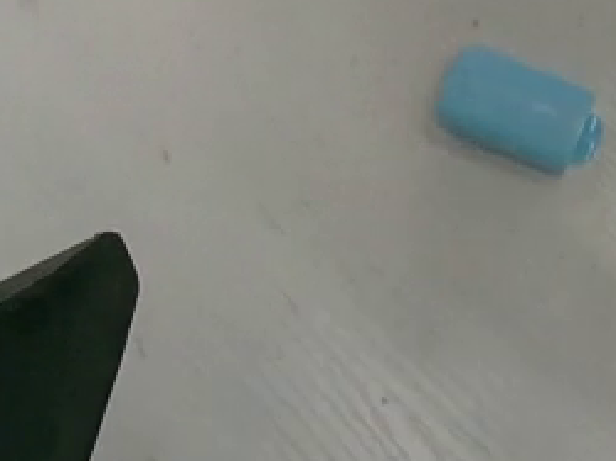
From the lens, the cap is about 0.26 m away.
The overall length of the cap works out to 0.05 m.
